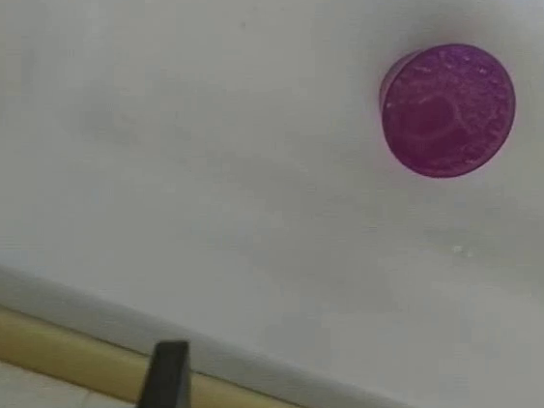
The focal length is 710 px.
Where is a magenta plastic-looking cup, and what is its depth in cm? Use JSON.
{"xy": [445, 92], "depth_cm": 41.1}
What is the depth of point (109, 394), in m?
0.395
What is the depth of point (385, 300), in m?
0.542
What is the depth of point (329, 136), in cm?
50.1
